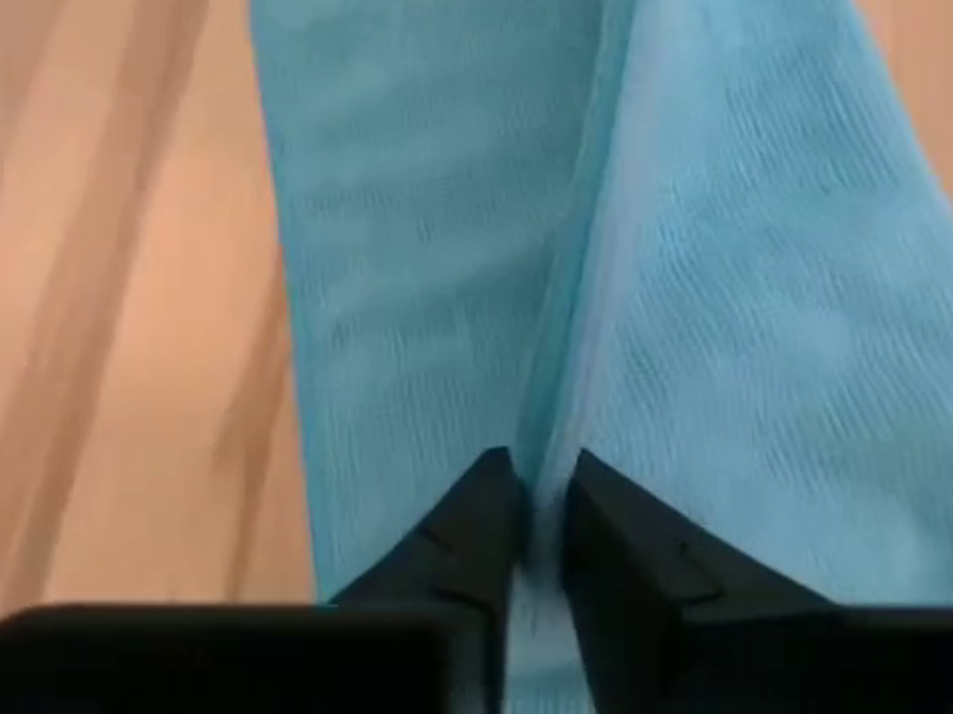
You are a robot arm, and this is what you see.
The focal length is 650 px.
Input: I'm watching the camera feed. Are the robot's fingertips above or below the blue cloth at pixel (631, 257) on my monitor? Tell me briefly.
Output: In the shot, the robot's fingertips are below the blue cloth at pixel (631, 257).
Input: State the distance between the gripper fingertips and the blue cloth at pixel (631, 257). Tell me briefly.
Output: The blue cloth at pixel (631, 257) lies roughly 0.06 metres from the fingertips.
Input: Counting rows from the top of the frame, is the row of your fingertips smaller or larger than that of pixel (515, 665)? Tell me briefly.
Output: The row number is smaller for the fingertips.
